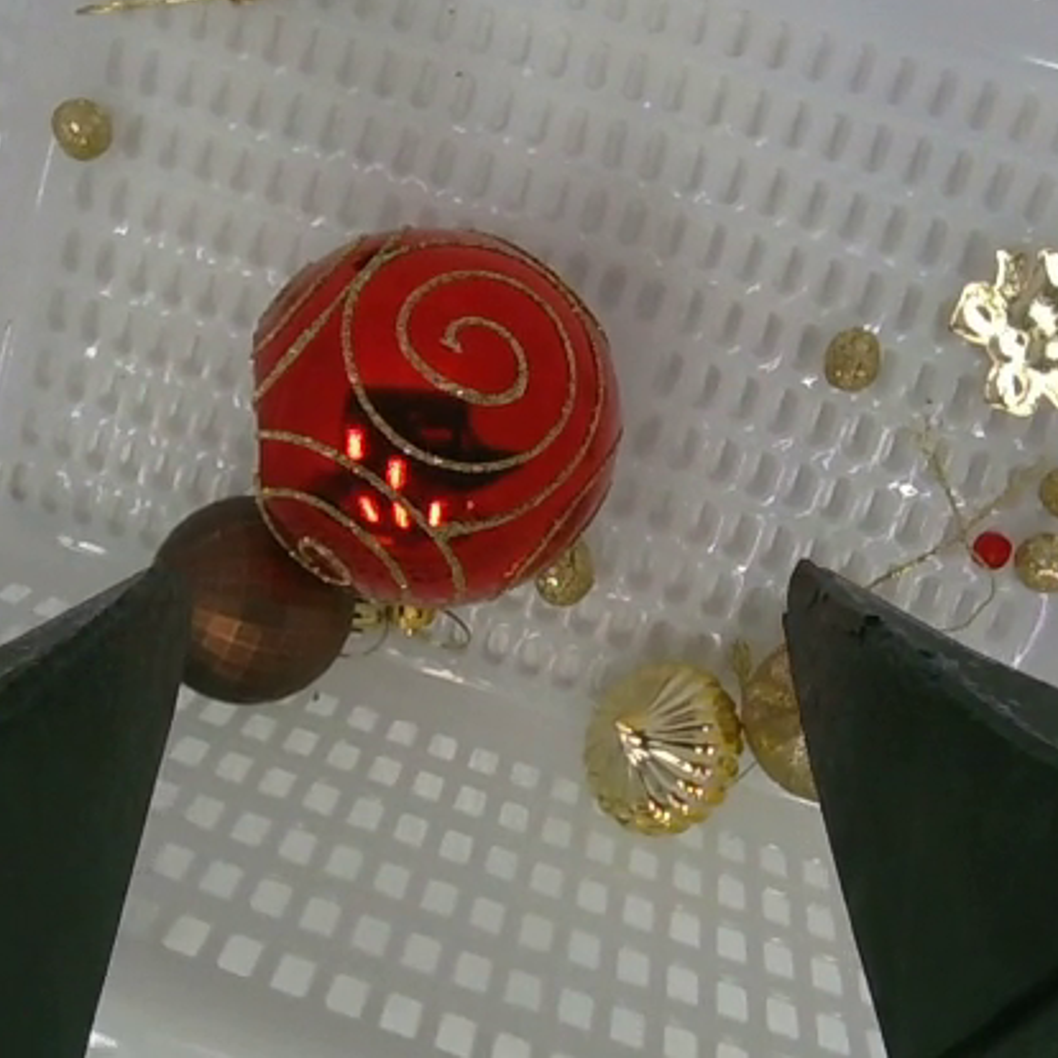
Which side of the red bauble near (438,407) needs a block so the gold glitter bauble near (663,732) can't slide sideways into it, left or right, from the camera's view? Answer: Right
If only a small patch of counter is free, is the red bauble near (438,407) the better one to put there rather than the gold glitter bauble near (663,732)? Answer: No
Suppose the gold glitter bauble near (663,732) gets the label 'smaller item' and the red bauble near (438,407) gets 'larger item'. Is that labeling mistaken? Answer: No
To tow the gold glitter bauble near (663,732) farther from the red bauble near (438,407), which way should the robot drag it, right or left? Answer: Right
